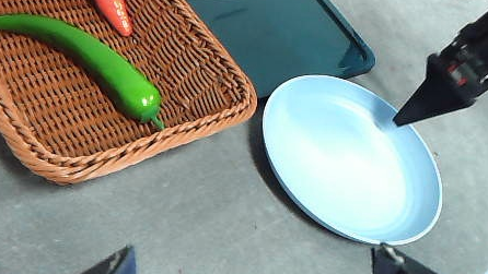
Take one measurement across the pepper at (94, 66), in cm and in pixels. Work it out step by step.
True size ~ 14.1 cm
Edges: (6, 14), (160, 105)
Size in the image = sqrt((160 - 6)**2 + (105 - 14)**2) = 179 px
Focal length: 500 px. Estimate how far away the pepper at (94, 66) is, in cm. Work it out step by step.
Depth = focal length * true size / size in the image = 500 * 14.1 / 179 = 39.4 cm
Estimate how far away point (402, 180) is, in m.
0.518
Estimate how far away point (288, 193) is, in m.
0.432
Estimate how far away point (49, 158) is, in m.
0.305
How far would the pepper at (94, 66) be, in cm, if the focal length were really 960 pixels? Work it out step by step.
Depth = focal length * true size / size in the image = 960 * 14.1 / 179 = 75.6 cm
